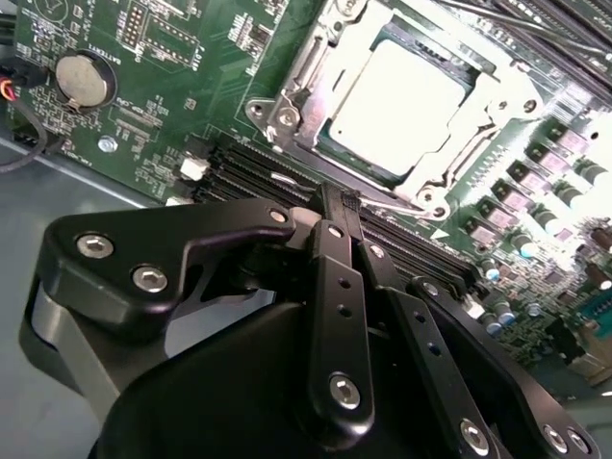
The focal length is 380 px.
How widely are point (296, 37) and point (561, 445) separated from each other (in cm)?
14.4

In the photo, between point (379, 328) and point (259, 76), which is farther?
point (259, 76)

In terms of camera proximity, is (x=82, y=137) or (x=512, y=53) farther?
(x=82, y=137)

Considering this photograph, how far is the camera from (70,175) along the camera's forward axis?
0.554ft

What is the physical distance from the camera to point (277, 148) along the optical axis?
0.527 feet

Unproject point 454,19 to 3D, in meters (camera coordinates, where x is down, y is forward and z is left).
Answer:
(-0.075, 0.135, -0.053)

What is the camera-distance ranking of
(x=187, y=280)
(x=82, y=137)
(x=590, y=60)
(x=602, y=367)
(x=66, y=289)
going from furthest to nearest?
(x=602, y=367), (x=82, y=137), (x=590, y=60), (x=187, y=280), (x=66, y=289)

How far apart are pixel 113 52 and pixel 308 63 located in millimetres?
78

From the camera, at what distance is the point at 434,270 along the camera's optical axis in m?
0.193

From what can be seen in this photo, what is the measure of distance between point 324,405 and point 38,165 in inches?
6.61

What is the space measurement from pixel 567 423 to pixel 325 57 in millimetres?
130

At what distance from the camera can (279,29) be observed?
141 mm

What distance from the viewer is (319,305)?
3.21 inches

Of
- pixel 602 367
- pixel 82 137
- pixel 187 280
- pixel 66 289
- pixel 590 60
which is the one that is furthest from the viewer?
pixel 602 367

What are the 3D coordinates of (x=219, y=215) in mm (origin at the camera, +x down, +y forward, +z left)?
(-4, 98, 22)

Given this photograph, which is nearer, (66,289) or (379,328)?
(66,289)

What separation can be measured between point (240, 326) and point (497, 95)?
0.426ft

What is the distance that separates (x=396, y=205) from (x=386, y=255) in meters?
0.054

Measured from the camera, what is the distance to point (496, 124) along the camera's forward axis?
0.150 meters

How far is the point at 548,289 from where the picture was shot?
0.198m

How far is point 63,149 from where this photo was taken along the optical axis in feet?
0.560

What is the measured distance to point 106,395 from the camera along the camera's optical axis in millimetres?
62

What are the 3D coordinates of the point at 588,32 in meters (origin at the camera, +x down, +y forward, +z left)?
(-0.071, 0.135, -0.101)
